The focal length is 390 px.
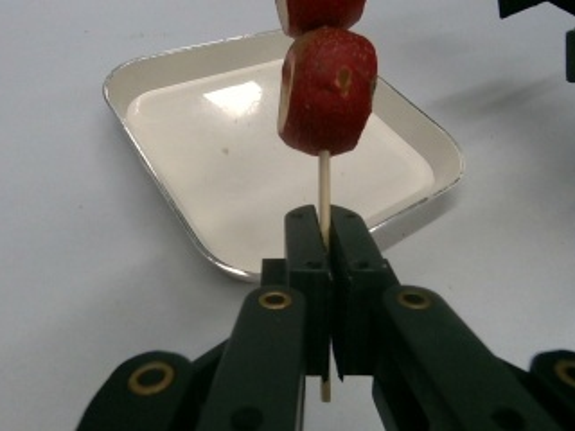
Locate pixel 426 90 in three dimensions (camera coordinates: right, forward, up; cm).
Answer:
(9.7, 27.5, 8.8)

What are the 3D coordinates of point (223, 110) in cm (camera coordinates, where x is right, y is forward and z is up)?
(-3.6, 21.9, 5.9)

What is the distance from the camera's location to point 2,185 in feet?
0.550

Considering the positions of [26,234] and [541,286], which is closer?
[26,234]

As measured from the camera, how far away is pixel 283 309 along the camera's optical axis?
0.199 feet

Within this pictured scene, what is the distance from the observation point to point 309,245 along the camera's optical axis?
0.252 ft

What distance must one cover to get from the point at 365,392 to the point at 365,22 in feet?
0.957

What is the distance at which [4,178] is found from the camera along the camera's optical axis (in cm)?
17.0

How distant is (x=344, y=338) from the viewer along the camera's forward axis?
70 mm

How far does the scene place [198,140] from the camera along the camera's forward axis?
20.1 cm

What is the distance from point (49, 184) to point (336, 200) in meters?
0.133

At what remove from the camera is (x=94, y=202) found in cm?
17.1

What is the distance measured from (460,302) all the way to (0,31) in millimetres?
300

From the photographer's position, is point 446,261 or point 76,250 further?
point 446,261

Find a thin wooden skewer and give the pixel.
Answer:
(324,180)

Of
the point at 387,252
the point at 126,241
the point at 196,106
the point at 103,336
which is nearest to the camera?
the point at 103,336

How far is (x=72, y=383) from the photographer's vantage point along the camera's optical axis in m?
0.127
